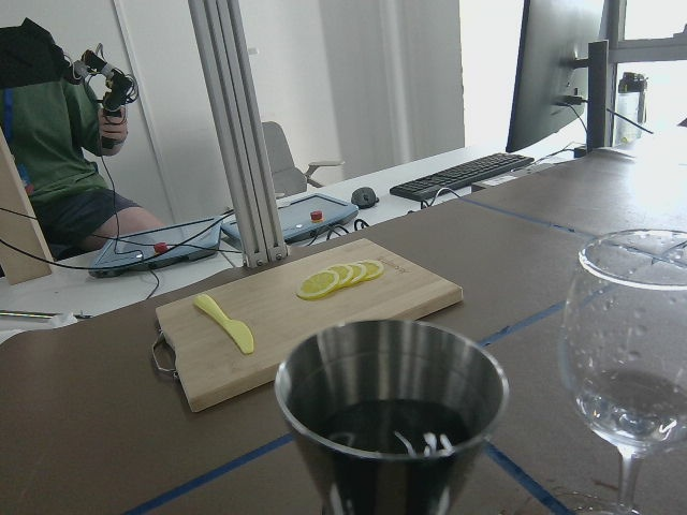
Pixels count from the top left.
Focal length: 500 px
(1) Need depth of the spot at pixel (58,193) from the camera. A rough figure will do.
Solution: 59 in
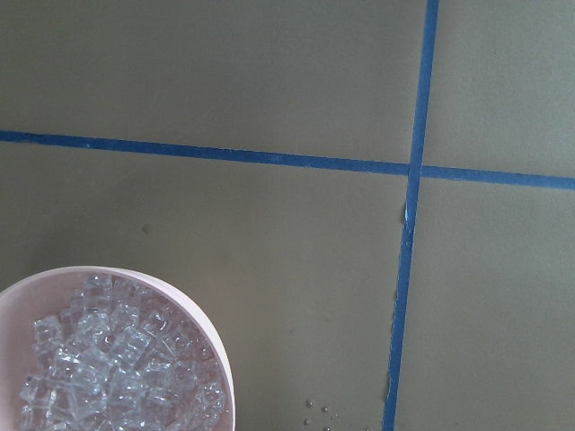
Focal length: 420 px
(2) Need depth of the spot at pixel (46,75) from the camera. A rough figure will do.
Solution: 15 in
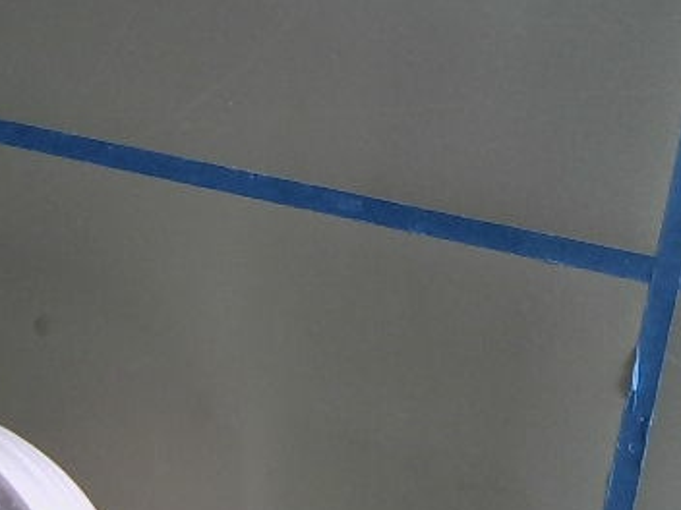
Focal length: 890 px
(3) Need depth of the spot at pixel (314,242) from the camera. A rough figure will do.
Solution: 14 in
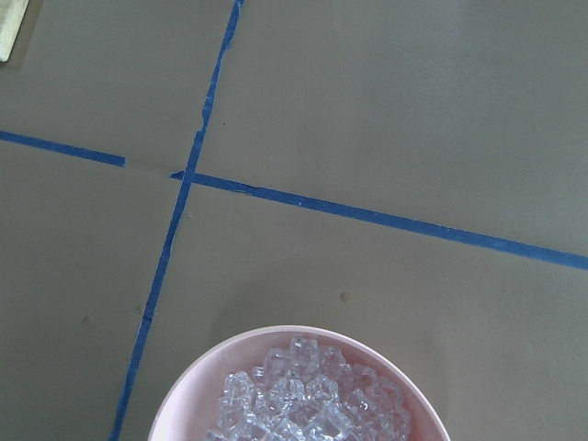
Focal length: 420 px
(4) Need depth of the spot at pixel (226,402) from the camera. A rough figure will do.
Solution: 13 in
